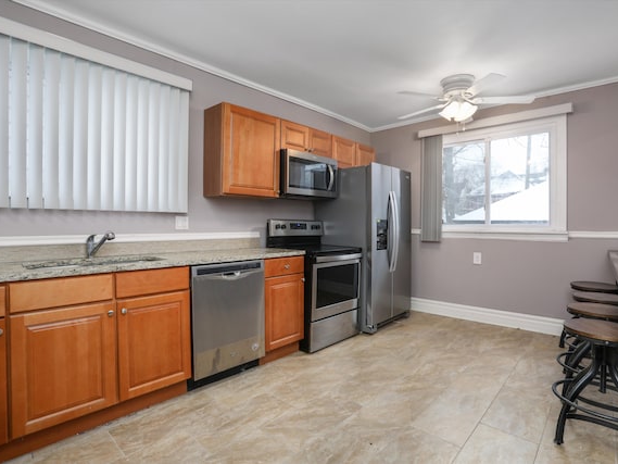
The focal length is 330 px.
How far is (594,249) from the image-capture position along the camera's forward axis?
311cm

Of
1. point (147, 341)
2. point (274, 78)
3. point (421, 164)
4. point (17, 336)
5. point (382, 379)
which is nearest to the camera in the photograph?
point (17, 336)

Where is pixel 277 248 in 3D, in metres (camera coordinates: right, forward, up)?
(-0.31, 3.27, -0.16)

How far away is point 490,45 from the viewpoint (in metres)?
2.49

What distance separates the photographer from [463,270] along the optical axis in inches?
155

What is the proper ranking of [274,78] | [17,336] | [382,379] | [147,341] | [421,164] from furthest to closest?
[421,164], [274,78], [382,379], [147,341], [17,336]

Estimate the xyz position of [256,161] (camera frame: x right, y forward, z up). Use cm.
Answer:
(-46, 296, 63)

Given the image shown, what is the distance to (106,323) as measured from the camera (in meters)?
1.88

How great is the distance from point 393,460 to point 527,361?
1783 mm

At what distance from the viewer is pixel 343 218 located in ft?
11.8

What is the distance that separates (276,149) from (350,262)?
130 cm

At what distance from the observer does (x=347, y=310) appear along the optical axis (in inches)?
129

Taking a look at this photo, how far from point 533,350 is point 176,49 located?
3.98 metres

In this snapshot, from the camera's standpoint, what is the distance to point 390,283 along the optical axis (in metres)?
3.67

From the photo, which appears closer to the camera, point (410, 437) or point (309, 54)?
point (410, 437)

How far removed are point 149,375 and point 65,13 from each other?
238 cm

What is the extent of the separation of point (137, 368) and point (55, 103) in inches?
69.2

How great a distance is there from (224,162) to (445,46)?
6.42ft

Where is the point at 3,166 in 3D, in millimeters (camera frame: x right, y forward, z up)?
(-1800, 2010, 385)

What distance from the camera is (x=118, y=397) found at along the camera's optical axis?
1923mm

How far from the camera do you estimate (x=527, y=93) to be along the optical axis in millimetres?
3394

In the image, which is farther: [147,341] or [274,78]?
[274,78]

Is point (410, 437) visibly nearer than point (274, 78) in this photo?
Yes
